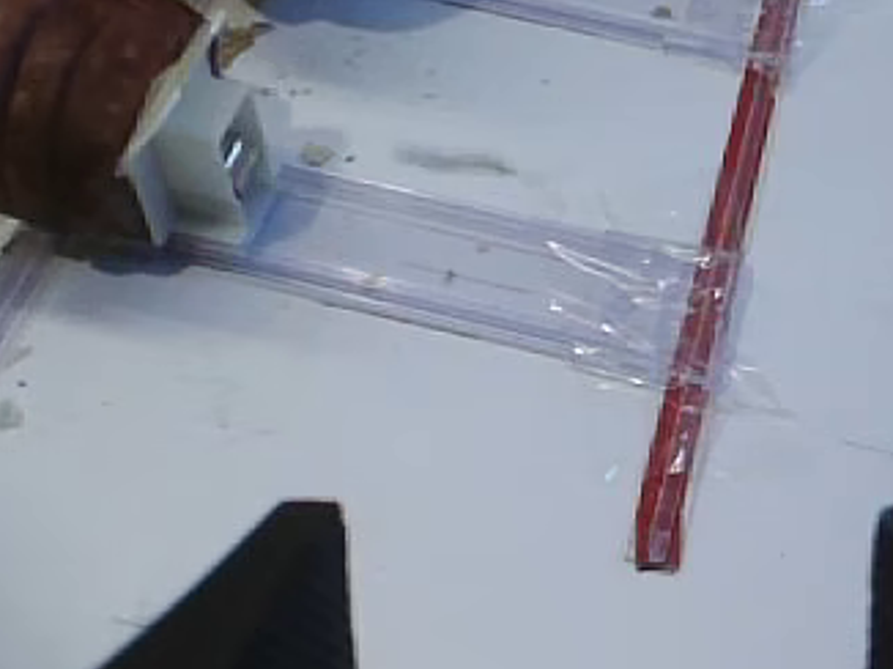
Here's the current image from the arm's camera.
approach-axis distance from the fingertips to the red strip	0.250 metres.
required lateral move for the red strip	Right.
